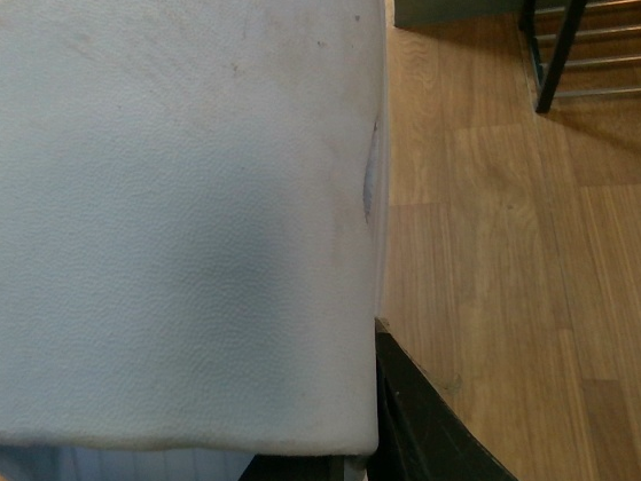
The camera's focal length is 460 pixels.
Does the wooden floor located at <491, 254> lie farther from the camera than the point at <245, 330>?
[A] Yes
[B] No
A
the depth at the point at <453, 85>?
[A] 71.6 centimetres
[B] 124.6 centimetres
A
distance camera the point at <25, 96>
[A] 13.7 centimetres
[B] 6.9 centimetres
B
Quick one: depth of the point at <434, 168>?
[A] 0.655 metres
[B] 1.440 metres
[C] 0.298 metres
A
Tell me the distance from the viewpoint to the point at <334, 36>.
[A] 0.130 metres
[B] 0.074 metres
B
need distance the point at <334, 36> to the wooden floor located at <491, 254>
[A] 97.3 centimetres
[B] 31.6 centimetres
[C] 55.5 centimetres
C
